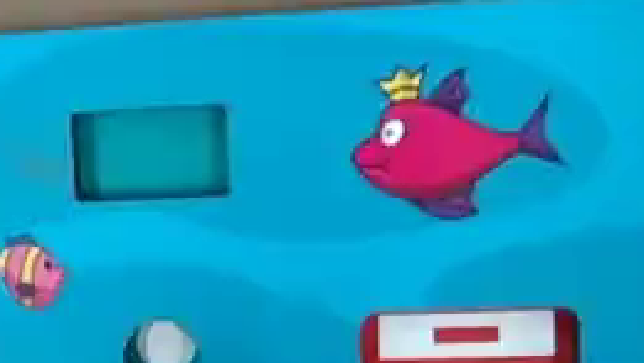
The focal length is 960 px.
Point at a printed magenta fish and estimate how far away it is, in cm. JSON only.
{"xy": [430, 154], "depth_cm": 14.7}
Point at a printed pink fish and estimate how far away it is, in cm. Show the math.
Position in the image: (30, 272)
Edges: (19, 235), (19, 302)
Apparent size = 302 - 235 = 67 px
Actual size ~ 1.1 cm
Depth = focal length * actual size / apparent size = 960 * 1.1 / 67 = 15.8 cm
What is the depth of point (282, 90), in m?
0.149
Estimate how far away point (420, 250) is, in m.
0.149
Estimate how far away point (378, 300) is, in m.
0.151
